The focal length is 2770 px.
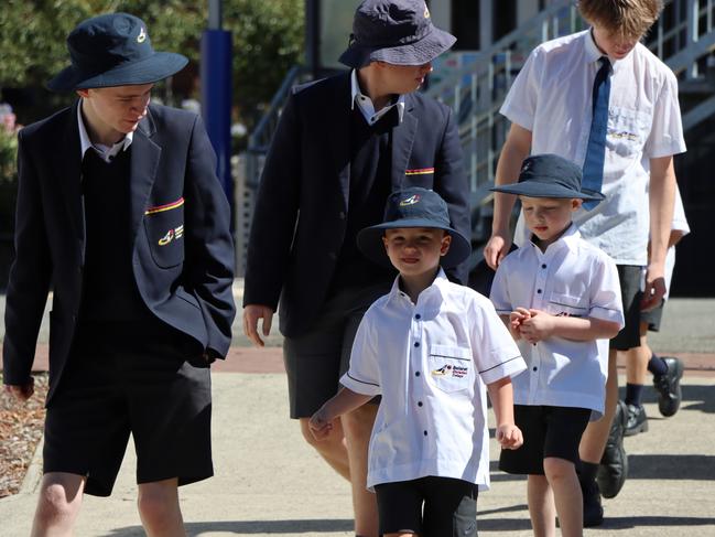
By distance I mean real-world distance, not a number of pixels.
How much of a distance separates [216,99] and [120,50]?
2079cm

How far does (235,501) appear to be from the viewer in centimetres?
1161

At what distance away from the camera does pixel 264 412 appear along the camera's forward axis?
14875 millimetres

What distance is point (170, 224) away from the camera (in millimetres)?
8029

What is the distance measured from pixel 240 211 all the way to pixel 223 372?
1481 centimetres

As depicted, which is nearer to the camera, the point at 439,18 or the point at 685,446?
the point at 685,446

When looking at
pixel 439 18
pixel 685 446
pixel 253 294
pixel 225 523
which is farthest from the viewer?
pixel 439 18

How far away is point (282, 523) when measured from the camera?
10.8 meters

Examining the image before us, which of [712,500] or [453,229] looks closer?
[453,229]

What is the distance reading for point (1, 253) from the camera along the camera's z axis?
3310cm

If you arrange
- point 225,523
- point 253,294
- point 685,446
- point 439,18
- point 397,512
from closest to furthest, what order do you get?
point 397,512
point 253,294
point 225,523
point 685,446
point 439,18

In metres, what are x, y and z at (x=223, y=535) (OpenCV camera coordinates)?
(-0.51, 1.00, 10.42)

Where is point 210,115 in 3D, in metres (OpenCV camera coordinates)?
(-1.52, -1.59, 28.65)

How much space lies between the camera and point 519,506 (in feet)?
36.3

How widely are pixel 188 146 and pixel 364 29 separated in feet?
3.11

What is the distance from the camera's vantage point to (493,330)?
7.82 meters

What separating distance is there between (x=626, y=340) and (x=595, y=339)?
1579 millimetres

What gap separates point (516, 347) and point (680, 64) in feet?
54.2

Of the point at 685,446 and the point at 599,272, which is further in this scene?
the point at 685,446

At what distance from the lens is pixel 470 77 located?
28408mm

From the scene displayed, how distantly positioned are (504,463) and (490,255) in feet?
3.05

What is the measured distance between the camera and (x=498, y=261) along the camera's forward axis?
9825 mm

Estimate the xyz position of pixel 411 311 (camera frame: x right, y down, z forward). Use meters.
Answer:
(0.15, 0.12, 7.87)
